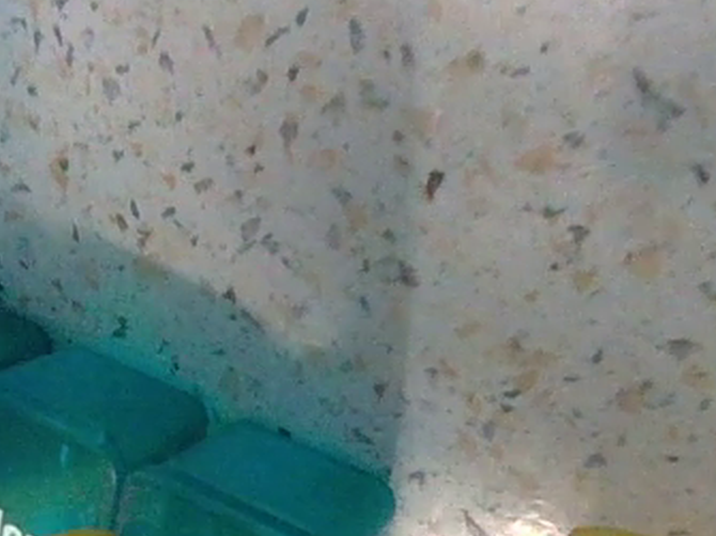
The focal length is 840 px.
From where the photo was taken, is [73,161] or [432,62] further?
[73,161]

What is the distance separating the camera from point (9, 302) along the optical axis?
13.0cm

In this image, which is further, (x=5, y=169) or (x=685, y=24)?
(x=5, y=169)

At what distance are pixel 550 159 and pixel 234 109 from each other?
0.041 meters

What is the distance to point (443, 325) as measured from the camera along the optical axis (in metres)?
0.103

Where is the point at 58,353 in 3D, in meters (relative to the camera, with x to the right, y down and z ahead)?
(-0.043, 0.012, 0.120)

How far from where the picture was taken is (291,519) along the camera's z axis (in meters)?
0.095

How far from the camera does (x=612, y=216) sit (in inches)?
3.66

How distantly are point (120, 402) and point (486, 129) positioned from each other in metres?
0.059

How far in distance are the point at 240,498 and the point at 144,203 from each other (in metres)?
0.045

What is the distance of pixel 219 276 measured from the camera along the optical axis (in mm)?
114

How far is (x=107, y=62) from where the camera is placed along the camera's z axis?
0.115 metres

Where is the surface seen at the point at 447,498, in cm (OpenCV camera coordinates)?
(1.1, 2.9, 10.7)

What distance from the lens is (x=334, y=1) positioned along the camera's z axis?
3.98 inches

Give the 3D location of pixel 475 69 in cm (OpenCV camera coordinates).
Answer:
(1.3, -2.3, 9.6)

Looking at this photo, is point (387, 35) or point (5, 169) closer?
point (387, 35)

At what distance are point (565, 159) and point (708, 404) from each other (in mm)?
31

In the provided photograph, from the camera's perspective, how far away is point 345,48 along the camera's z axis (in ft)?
0.334

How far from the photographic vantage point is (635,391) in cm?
9.5

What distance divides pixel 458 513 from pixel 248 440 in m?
0.028
